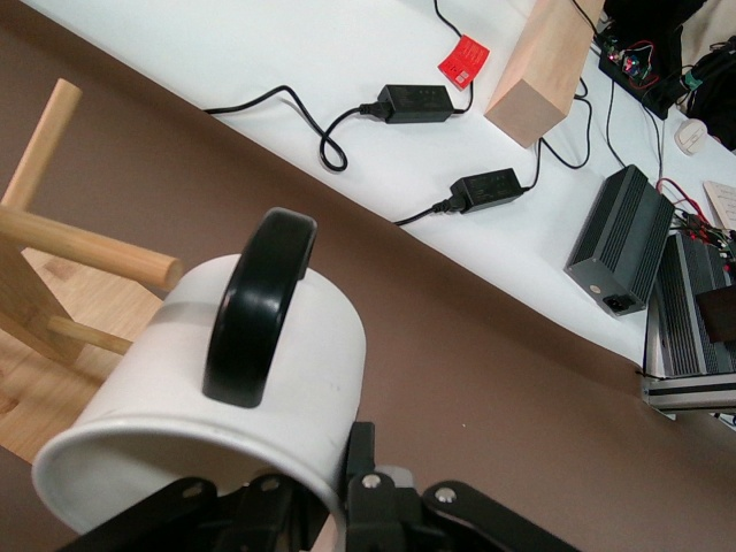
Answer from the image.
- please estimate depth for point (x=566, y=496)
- 56.1 centimeters
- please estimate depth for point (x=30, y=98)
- 43.4 centimeters
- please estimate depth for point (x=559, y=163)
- 76.8 centimeters
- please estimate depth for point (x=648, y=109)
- 95.4 centimeters
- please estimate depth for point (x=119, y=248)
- 12.2 centimeters
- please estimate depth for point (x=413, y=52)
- 69.7 centimeters
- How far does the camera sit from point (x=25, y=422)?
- 35.5 centimeters
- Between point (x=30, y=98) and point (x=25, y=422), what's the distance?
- 30.9 centimeters
